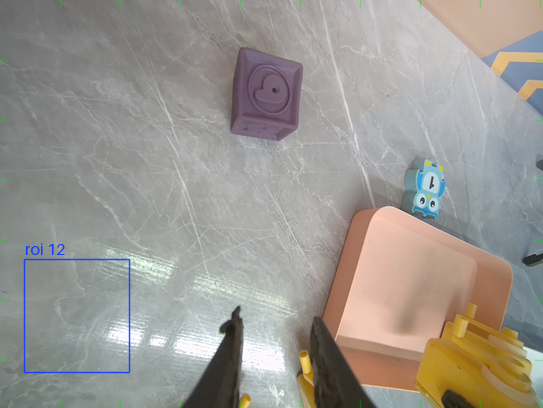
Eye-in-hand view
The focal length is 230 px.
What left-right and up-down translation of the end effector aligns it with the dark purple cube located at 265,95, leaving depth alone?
1.2 cm to the left and 7.5 cm up
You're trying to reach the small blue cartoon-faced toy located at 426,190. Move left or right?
right
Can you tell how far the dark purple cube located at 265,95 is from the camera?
around 19.6 cm
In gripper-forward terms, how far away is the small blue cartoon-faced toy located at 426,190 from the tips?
around 21.2 cm
